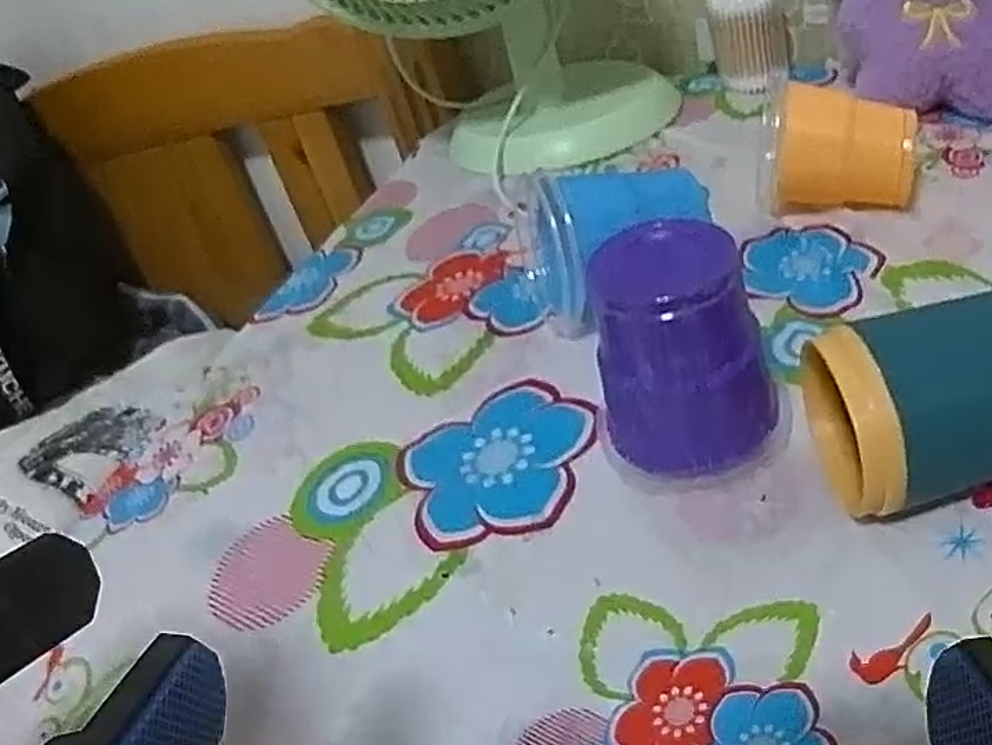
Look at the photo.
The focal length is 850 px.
In the camera image, the purple cup at x=691, y=400 is present on which side of the purple plush toy: left or right? -> left
Seen from the camera, in which direction would pushing the purple plush toy sideways never bring it nearer to the purple cup at x=691, y=400: left or right? -> right
Centered and lined up on top of the purple cup at x=691, y=400, would the purple plush toy extend past both ends of it? -> yes
If the items were listed from top to bottom as they appear in the image, would the purple plush toy come after the purple cup at x=691, y=400? -> no
A gripper starting at the camera moves straight at a fixed speed. Which of the purple plush toy or the purple cup at x=691, y=400 takes more time to reach? -> the purple plush toy
